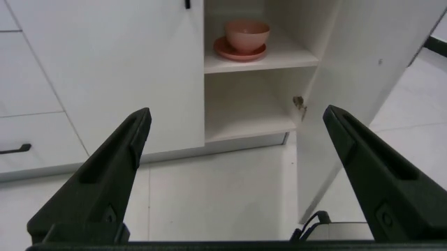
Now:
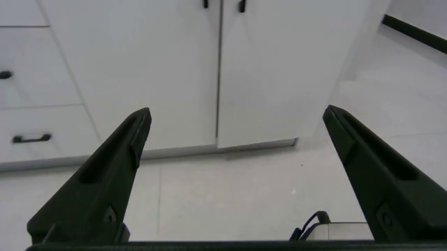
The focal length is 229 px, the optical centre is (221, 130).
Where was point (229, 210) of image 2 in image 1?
[221, 212]
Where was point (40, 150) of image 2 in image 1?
[19, 161]
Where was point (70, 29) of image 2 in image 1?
[44, 34]
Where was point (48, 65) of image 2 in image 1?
[23, 71]
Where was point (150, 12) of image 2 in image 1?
[129, 14]
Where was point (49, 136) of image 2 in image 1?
[28, 146]
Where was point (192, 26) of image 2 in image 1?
[174, 27]
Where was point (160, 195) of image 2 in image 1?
[150, 201]
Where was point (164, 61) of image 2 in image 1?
[147, 63]
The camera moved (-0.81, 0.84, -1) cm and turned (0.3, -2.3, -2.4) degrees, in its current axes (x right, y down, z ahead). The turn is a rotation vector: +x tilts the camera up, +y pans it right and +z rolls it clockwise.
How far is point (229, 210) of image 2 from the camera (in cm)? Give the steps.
In image 1: (221, 212)
Lens distortion: small
With the camera's turn undone = (221, 212) rotated by (-0.3, 2.3, 2.4) degrees = (227, 214)
Disparity in y = 214 - 210 = 4 px, too small to triangulate
Depth ≈ 75.7 cm
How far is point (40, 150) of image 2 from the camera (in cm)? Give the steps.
In image 1: (19, 161)
Lens distortion: small
With the camera's turn undone = (19, 161) rotated by (-0.3, 2.3, 2.4) degrees = (34, 153)
Disparity in x = 34 - 40 = -6 px, too small to triangulate
Depth ≈ 73.1 cm
